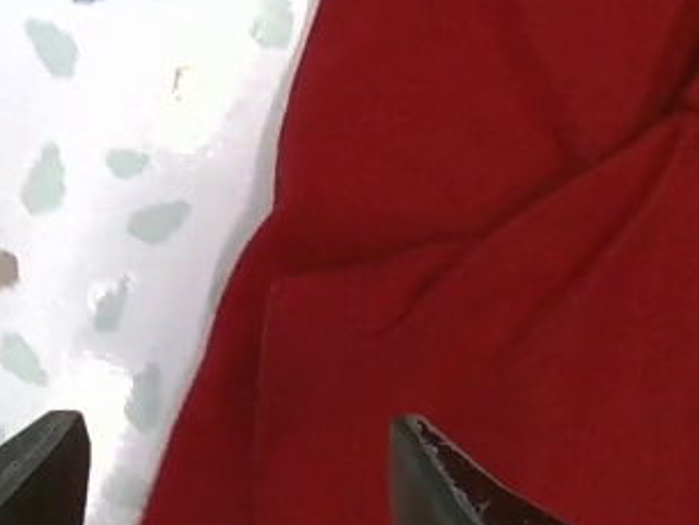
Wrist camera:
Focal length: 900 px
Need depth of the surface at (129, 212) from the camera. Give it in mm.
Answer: 218 mm.
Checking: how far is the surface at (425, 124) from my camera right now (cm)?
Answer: 21.6 cm.
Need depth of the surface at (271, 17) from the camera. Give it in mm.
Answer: 217 mm.
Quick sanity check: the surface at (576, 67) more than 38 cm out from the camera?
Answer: No.
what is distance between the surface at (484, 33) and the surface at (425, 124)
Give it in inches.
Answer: 1.0 in.
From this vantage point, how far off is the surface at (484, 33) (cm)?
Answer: 21.6 cm.
